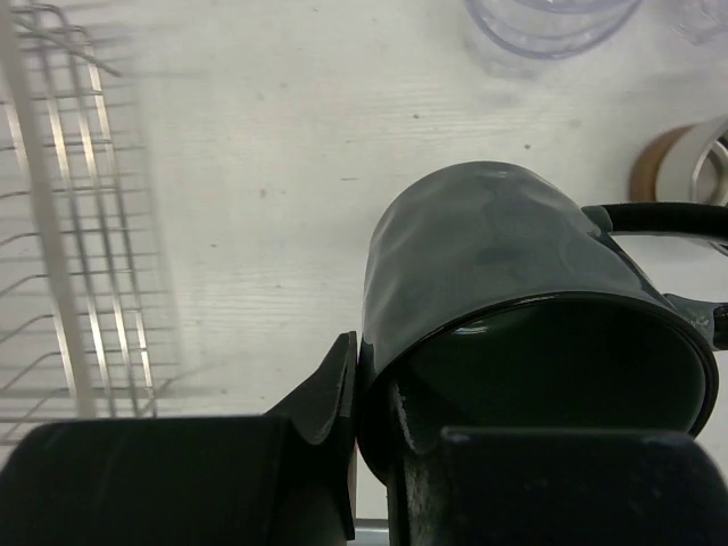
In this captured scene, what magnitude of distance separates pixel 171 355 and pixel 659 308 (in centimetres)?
34.5

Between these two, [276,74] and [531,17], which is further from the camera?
[276,74]

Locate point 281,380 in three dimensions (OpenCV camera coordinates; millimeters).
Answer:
(-71, 78, 346)

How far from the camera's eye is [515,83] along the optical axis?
11.06 inches

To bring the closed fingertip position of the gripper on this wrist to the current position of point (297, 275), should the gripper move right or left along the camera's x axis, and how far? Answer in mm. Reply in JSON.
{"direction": "left", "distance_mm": 54}

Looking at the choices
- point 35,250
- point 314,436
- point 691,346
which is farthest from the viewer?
point 35,250

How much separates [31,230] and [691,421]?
42.3 centimetres

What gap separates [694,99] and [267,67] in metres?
0.27

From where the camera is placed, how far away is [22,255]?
0.35m

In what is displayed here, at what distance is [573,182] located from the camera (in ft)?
0.95

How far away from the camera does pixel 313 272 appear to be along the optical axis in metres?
0.32

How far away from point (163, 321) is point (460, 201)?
0.29 m

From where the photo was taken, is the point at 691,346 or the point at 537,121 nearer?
the point at 691,346

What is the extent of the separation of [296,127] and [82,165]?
16.5 centimetres

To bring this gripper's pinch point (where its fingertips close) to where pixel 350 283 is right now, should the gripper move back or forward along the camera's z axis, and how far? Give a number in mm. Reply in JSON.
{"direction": "forward", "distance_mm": 173}

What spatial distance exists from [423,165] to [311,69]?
0.10 metres

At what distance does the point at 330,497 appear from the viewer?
0.244ft

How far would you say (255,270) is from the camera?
0.33 m

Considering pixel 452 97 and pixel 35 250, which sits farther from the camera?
pixel 35 250

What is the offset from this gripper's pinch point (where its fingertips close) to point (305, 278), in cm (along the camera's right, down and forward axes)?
(-4.8, -1.9, 17.6)

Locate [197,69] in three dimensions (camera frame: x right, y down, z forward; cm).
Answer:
(-12.0, -14.3, 30.2)

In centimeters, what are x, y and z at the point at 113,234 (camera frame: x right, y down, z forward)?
(-19.7, -3.4, 33.6)

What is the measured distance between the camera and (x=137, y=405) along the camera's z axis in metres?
0.37

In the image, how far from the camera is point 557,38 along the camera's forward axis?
0.894 ft

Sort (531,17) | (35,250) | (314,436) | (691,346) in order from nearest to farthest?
(314,436) < (691,346) < (531,17) < (35,250)

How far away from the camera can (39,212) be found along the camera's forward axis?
0.718 ft

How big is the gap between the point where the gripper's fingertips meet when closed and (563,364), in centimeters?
6.7
